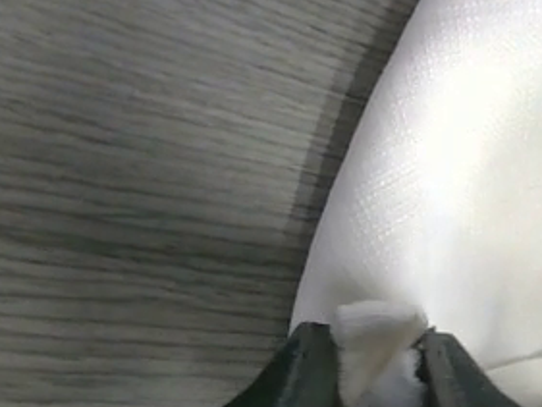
How far is the spot at pixel [498, 126] from me, looking through this camera in cm? Reply in plain English. About 16.6cm.
How far is the spot at pixel [500, 157] from me, looking through this camera in cm? Reply in plain English. Its depth is about 16.9cm.
Give me the depth of the spot at pixel [317, 238]. (Unit: cm) Reply in plain English. 15.6cm, roughly.
From the spot at pixel [508, 33], how far is the spot at pixel [317, 238] in cm? Reply in plain English. approx 6.1cm
Estimate how far the spot at pixel [500, 157] lies from the spot at pixel [317, 174] in the physical scene. (Unit: cm) Reply in plain English. About 4.5cm.
Along the viewing direction, how far away is the spot at pixel [317, 174] in cm? Reply in plain English. Looks like 15.8cm.
Along the viewing direction, how far away is the spot at pixel [380, 124] in cm? Reply in plain English. Around 15.2cm.
